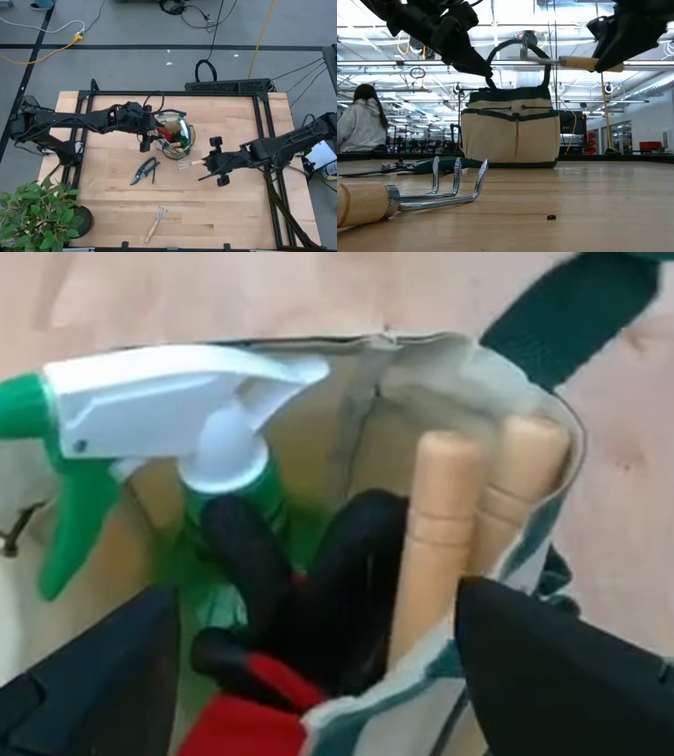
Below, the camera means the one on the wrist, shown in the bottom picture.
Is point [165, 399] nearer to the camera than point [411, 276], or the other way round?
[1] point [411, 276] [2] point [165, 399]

2

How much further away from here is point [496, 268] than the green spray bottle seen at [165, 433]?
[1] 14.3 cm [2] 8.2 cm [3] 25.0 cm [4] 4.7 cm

3

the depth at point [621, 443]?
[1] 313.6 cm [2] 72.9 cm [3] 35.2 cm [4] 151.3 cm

3

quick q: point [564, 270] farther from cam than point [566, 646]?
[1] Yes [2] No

1

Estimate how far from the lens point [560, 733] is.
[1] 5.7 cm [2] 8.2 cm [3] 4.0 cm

2

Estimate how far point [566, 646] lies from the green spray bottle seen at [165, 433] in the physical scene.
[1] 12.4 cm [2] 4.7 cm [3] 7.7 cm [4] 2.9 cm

1

